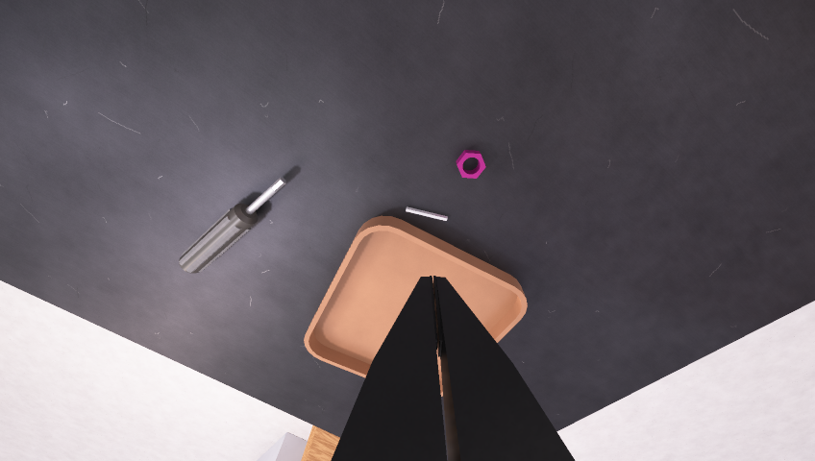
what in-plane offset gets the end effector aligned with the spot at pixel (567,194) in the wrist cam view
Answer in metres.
To aim the arm at the spot at pixel (567,194), jog it 0.095 m to the right and 0.014 m up.
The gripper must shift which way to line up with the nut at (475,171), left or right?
Compared with the jaws, the nut at (475,171) is off to the right.
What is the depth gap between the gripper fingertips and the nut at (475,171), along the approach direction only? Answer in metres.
The forward distance from the fingertips along the gripper's pointing direction to the nut at (475,171) is 0.078 m.
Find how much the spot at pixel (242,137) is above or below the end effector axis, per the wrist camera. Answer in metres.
Viewed through the wrist-mounted camera, the spot at pixel (242,137) is displaced vertically from the gripper's boresight by 0.048 m up.
